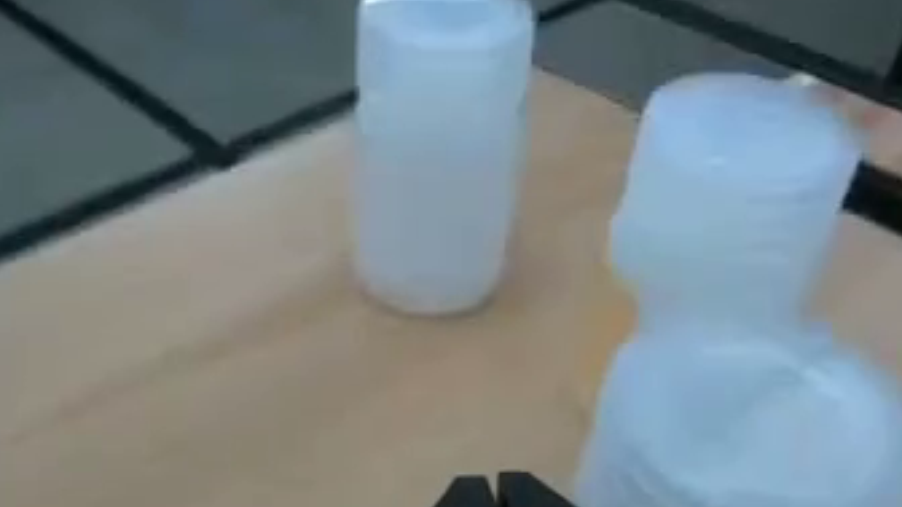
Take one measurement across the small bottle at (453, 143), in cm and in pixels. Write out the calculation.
Actual size ~ 3.1 cm
Edges: (360, 141), (521, 145)
Size in pixels = sqrt((521 - 360)**2 + (145 - 141)**2) = 161 px
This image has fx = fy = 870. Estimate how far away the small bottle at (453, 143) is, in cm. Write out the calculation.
Distance from the camera = focal length * actual size / size in pixels = 870 * 3.1 / 161 = 16.8 cm
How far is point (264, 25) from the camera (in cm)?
248.5
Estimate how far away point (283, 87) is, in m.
2.251
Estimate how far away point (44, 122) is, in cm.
205.7
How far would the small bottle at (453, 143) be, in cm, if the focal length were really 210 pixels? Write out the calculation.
Distance from the camera = focal length * actual size / size in pixels = 210 * 3.1 / 161 = 4.0 cm
